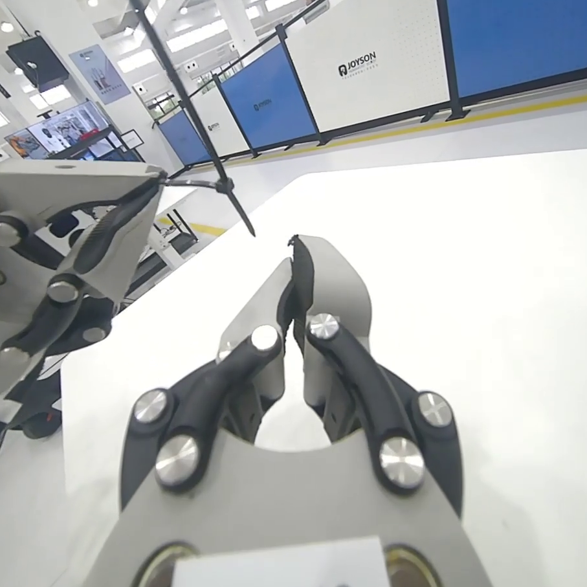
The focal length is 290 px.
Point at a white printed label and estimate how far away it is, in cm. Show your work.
Position in the image: (339, 579)
Edges: (173, 577), (387, 577)
Size in pixels = 387 - 173 = 214 px
Real size ≈ 3.2 cm
Depth = focal length · real size / size in pixels = 290 · 3.2 / 214 = 4.3 cm
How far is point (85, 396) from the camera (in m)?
0.368
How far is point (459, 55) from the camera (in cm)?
161.7
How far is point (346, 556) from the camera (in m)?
0.045
